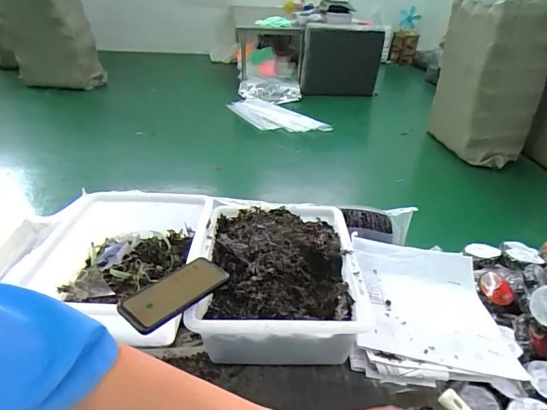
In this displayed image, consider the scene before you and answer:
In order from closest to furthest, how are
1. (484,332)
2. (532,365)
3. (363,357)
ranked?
(363,357), (484,332), (532,365)

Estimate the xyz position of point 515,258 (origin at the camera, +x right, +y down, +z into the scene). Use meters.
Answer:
(1.089, 0.239, 1.796)

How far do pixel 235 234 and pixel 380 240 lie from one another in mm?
380

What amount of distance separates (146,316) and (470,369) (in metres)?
0.517

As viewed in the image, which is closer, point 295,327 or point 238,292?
point 295,327

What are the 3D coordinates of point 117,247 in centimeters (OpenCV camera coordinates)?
(-33.6, 9.2, 85.7)

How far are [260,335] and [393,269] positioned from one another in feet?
1.370

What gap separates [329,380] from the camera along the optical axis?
0.669 meters

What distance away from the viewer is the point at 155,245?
2.850ft

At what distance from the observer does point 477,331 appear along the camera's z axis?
0.728 metres

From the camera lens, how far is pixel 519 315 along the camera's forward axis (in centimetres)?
154.5

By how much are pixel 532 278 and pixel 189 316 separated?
1.517m

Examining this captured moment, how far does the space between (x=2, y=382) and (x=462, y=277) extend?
84.2 cm

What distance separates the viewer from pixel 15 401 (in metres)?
0.273

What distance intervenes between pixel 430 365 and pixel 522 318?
44.96 inches

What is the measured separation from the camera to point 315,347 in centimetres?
60.4

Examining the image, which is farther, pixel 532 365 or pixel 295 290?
pixel 532 365

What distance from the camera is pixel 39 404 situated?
0.287 metres

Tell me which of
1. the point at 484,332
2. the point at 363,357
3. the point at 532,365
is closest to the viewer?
the point at 363,357

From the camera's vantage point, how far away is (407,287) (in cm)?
82.8

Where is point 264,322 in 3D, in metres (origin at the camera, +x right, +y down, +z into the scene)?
(-0.014, 0.170, 0.574)

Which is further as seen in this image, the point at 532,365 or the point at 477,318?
the point at 532,365

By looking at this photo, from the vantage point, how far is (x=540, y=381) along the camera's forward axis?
1.369m
